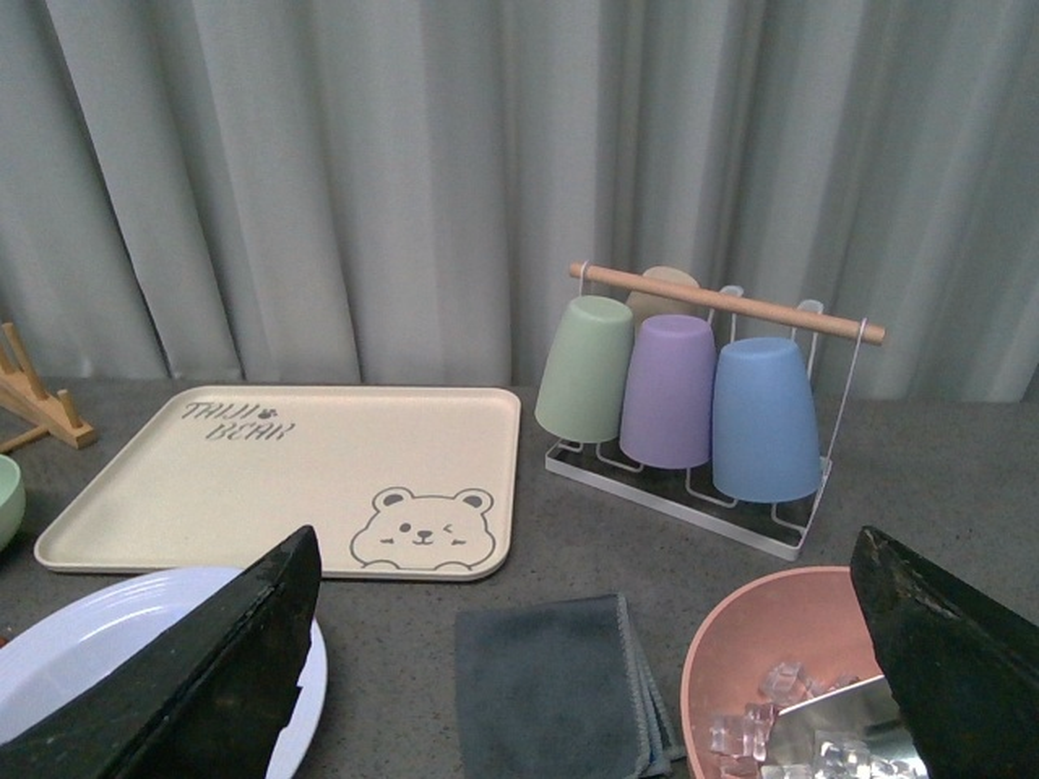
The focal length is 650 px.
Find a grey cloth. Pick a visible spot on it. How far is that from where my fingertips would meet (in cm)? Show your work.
Where the fingertips would meet: at (571, 542), depth ≈ 10.0 cm
Grey cloth: at (552, 682), depth ≈ 40.0 cm
Forward = object depth - fingertip depth = 40.0 - 10.0 = 30.0 cm
Right of the fingertips ≈ 1.2 cm
Down from the fingertips ≈ 15.5 cm
Total distance = √(forward² + right² + down²) = √(30.0² + 1.2² + 15.5²) = 33.8 cm
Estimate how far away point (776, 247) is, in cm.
65.9
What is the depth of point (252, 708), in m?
0.079
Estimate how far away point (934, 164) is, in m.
0.602
